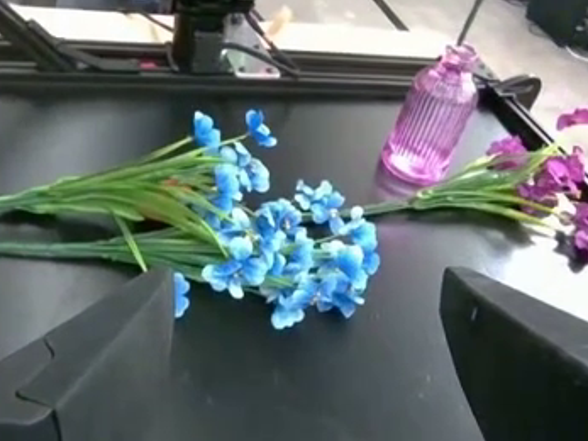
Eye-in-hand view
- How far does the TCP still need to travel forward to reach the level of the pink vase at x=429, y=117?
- Approx. 0.385 meters
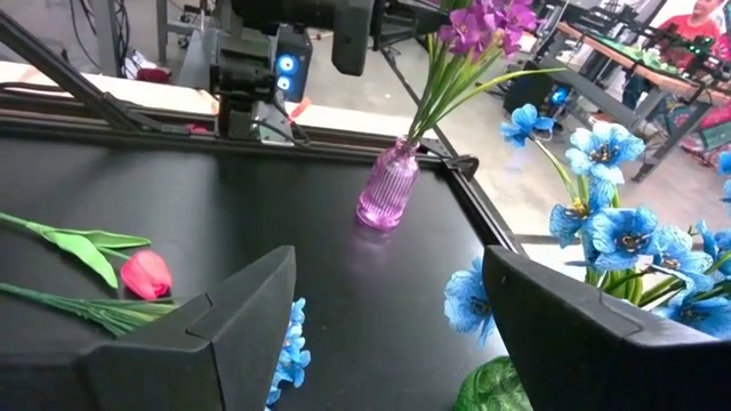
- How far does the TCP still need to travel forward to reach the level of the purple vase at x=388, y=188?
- Approx. 0.355 meters
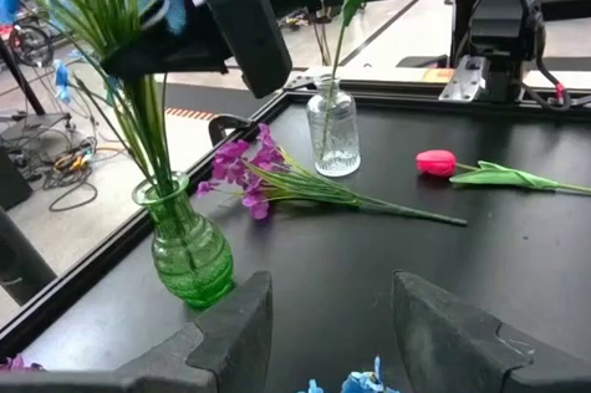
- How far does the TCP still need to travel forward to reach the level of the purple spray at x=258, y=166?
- Approx. 0.435 meters
